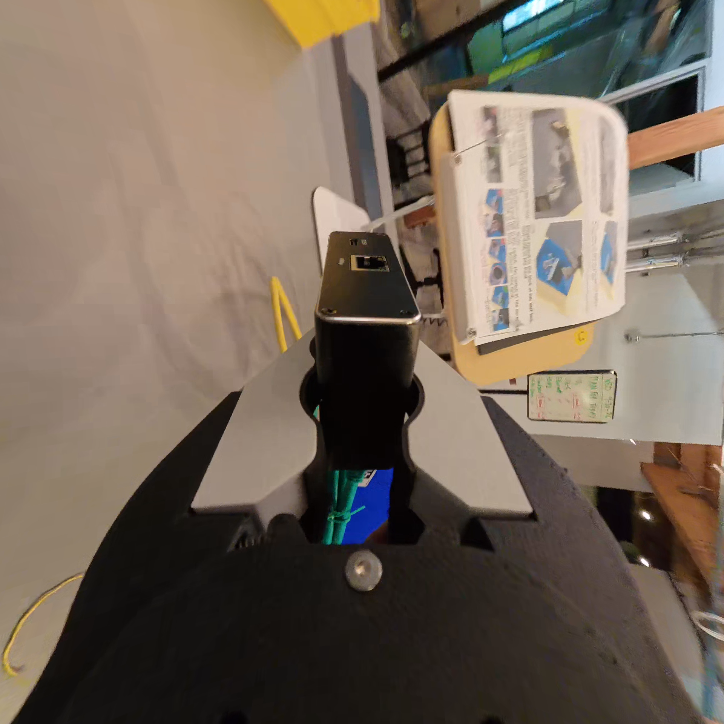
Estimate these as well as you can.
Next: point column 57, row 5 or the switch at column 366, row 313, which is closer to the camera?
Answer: the switch at column 366, row 313
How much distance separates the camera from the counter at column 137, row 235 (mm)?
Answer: about 210 millimetres
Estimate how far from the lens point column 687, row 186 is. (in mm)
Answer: about 2809 millimetres
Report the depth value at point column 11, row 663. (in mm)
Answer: about 151 millimetres
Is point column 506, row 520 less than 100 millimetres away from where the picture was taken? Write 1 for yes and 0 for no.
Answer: 1
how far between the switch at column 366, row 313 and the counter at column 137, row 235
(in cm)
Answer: about 22.0 centimetres
